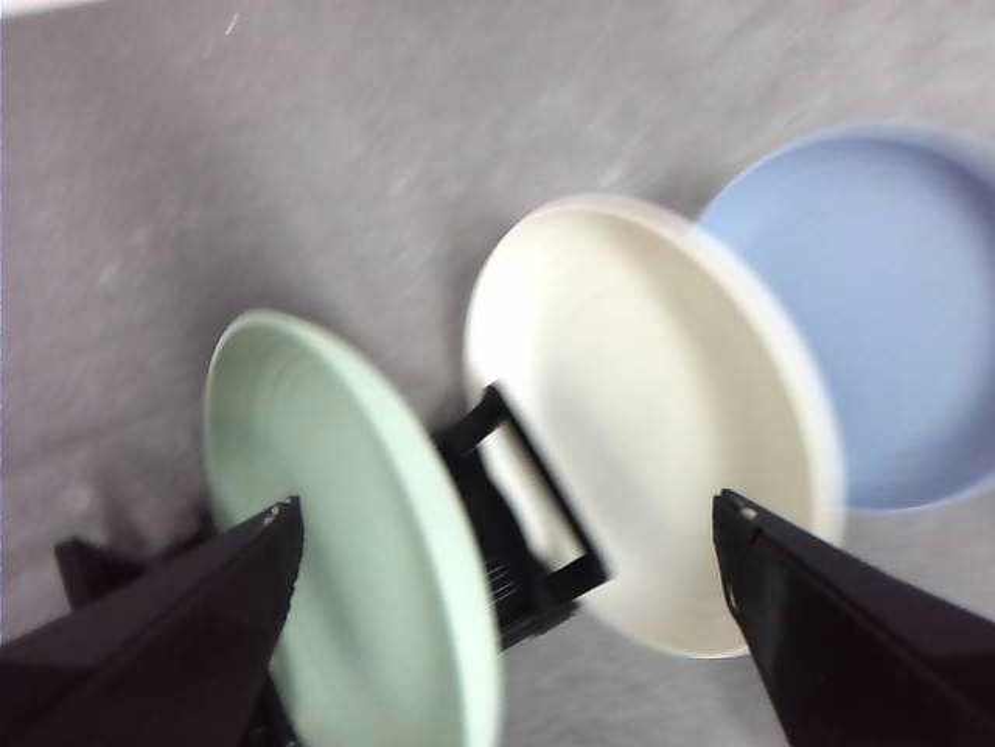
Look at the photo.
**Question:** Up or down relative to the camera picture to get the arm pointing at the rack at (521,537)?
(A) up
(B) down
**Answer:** (B) down

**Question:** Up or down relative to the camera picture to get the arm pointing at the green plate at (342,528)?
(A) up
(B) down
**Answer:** (B) down

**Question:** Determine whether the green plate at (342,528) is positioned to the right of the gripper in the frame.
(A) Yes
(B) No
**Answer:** (B) No

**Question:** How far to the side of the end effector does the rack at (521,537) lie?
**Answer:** 0.6 cm right

